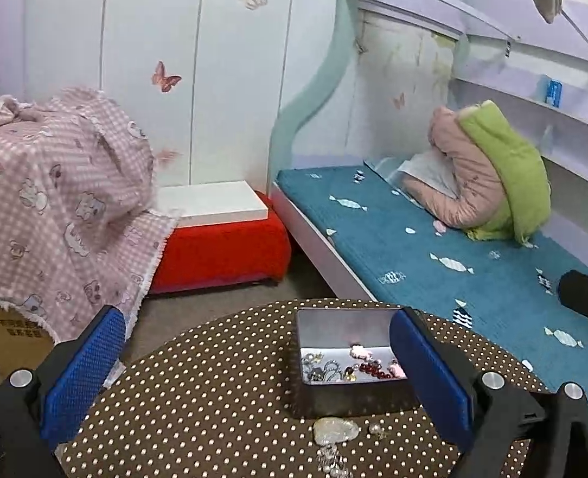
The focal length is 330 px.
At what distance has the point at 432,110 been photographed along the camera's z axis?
1798mm

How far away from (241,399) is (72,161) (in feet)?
2.234

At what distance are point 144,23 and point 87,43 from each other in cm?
25.0

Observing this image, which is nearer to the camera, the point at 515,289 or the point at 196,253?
the point at 515,289

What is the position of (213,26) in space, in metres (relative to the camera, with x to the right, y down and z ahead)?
(-0.311, -0.873, 1.139)

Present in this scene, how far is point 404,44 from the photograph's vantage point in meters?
1.502

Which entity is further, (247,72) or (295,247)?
(295,247)

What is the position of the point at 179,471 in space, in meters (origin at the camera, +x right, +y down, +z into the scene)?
(-0.092, 0.205, 0.226)

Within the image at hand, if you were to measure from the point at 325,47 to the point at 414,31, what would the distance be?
58.0 centimetres

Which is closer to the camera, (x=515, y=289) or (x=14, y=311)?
(x=14, y=311)

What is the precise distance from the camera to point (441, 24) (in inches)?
58.47

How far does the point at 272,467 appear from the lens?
24.5cm

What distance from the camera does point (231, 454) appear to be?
251mm

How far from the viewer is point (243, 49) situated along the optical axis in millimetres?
1243

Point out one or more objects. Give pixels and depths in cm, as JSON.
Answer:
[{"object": "pale stone pendant", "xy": [336, 431], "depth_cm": 27.8}, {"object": "grey metal tin", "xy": [352, 395], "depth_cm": 27.5}, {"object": "round brown polka-dot table", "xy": [203, 435], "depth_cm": 26.2}]

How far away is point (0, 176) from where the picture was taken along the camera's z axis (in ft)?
1.567

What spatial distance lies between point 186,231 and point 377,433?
3.515 feet

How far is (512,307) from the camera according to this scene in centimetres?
90.1
